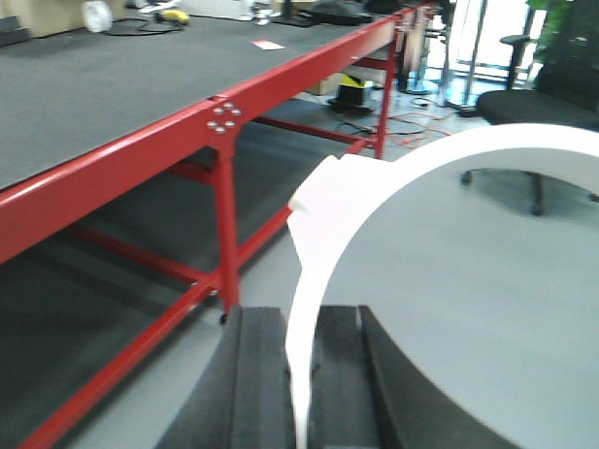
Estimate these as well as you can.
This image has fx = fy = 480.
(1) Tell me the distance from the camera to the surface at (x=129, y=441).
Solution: 1.25m
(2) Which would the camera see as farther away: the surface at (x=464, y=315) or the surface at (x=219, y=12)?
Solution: the surface at (x=219, y=12)
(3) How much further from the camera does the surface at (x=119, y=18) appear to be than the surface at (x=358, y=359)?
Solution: 1.83m
